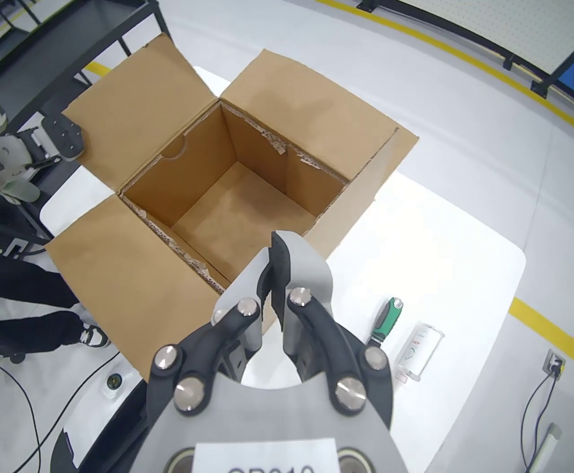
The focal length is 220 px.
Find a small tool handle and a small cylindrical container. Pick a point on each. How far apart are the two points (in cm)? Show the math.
Small tool handle: pixel (387, 315), depth ≈ 38.3 cm
Small cylindrical container: pixel (418, 351), depth ≈ 35.9 cm
Offset across the image ≈ 6.9 cm
Depth offset = 38.3 - 35.9 = 2.4 cm
Total distance = sqrt(offset across the image^2 + depth offset^2) = sqrt(6.9^2 + 2.4^2) = 7.3 cm
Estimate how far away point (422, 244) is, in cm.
44.0
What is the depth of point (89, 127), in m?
0.300
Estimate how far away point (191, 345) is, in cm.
7.3
